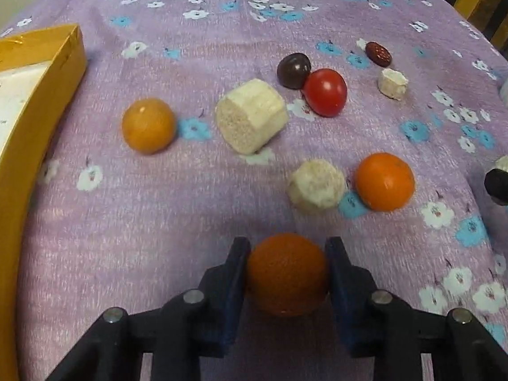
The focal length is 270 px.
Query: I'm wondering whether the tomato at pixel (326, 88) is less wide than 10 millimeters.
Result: no
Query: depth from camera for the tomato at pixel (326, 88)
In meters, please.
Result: Around 0.169 meters.
